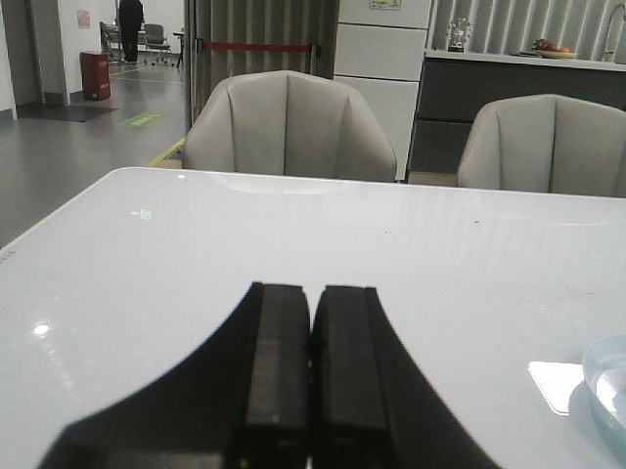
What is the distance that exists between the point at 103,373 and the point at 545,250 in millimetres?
569

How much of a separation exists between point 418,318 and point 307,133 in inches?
29.44

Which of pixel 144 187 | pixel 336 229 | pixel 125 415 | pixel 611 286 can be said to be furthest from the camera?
pixel 144 187

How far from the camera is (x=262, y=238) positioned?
642 mm

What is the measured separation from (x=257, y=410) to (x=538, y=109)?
1170 millimetres

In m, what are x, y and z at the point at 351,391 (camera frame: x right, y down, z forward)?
(0.006, 0.029, 0.079)

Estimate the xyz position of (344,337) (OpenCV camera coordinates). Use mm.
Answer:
(6, 24, 94)

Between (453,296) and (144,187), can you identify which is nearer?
(453,296)

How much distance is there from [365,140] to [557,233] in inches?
19.34

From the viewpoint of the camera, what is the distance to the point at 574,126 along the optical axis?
107.3 cm

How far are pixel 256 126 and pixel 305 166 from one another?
0.493ft

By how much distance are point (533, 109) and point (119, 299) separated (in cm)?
97.4

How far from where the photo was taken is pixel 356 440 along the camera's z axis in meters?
0.071

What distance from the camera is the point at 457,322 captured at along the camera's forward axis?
1.569ft

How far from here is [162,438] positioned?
2.46 inches

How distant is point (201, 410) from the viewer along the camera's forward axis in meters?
0.069

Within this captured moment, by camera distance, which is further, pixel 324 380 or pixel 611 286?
pixel 611 286

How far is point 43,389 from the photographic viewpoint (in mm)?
357

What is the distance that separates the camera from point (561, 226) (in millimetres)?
766

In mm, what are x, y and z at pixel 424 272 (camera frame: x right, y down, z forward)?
(134, 72, 579)

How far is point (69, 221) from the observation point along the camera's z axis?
657mm

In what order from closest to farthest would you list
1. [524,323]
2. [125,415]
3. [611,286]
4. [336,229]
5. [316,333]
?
[125,415] < [316,333] < [524,323] < [611,286] < [336,229]
